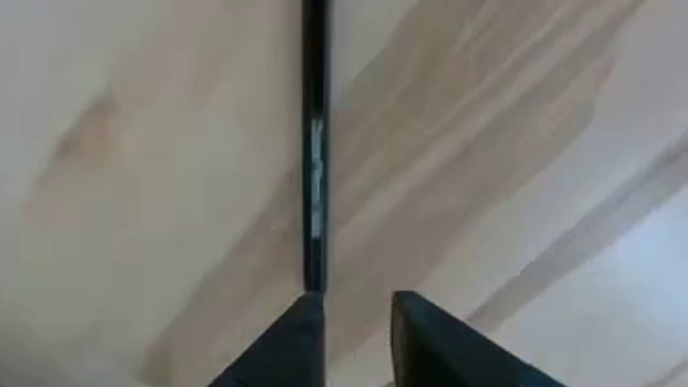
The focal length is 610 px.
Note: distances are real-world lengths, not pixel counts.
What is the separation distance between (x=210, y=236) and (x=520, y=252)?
106 millimetres

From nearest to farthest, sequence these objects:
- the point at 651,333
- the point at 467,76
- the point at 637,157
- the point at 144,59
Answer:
the point at 144,59, the point at 467,76, the point at 637,157, the point at 651,333

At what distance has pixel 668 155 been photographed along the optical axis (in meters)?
0.21

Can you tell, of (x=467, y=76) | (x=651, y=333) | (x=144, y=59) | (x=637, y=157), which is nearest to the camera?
(x=144, y=59)

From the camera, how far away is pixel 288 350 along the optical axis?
0.08 m

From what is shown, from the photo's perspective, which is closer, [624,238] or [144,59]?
[144,59]

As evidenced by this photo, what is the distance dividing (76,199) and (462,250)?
0.12 meters

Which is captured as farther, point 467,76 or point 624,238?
point 624,238

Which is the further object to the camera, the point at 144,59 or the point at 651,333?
the point at 651,333

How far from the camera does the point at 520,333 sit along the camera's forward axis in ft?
0.77

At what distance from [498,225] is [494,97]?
0.05 metres

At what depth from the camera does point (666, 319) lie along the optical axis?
244mm

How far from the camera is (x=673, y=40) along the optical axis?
0.626ft

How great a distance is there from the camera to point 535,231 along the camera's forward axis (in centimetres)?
21.3

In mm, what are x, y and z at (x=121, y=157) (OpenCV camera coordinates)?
(-64, -10, 173)

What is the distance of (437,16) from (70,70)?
0.10 m

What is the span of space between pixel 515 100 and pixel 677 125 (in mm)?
58

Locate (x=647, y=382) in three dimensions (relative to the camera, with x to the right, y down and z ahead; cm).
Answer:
(12.5, 7.8, 25.9)

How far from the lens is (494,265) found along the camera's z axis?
0.709 feet

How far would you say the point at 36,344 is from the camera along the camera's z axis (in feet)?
0.64

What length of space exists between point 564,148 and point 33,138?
0.16 metres

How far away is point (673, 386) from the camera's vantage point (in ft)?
0.86

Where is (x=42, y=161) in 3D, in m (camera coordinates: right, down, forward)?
(-0.086, -0.009, 0.168)
